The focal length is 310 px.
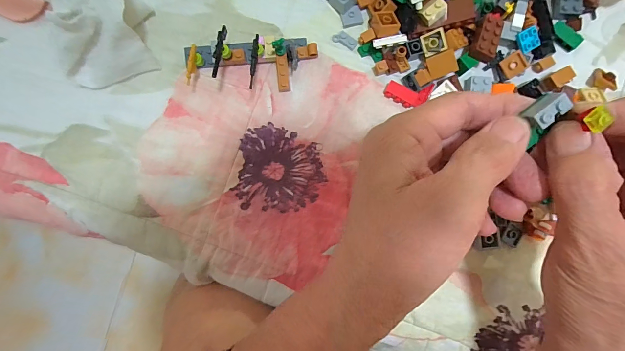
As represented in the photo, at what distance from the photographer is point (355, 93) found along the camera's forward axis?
0.788ft

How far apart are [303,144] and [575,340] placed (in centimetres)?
19.6

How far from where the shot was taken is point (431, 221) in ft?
0.37

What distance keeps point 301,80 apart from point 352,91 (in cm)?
4.1

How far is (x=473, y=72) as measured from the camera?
0.25m

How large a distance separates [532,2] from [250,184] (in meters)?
0.26

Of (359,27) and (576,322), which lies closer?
(576,322)

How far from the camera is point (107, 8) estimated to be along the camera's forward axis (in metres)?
0.20

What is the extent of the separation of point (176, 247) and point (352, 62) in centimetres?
20.0

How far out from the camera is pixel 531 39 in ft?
0.78

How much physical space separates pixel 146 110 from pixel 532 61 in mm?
305

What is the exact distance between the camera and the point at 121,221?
0.24 metres

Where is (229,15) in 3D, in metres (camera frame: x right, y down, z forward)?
(-0.066, -0.126, 0.245)

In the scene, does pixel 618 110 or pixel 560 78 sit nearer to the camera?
pixel 618 110

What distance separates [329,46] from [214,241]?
178 mm

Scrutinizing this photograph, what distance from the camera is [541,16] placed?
9.50 inches

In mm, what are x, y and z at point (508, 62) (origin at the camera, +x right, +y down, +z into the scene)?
(151, -87, 238)

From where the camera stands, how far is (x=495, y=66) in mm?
244

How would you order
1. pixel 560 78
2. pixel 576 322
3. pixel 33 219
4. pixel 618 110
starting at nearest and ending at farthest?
pixel 618 110, pixel 576 322, pixel 560 78, pixel 33 219

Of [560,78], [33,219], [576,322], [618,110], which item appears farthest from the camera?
[33,219]

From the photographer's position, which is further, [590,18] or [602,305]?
[590,18]

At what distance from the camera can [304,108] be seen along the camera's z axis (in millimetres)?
245

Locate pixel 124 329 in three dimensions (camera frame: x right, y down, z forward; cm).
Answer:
(-45.3, 37.3, 74.8)
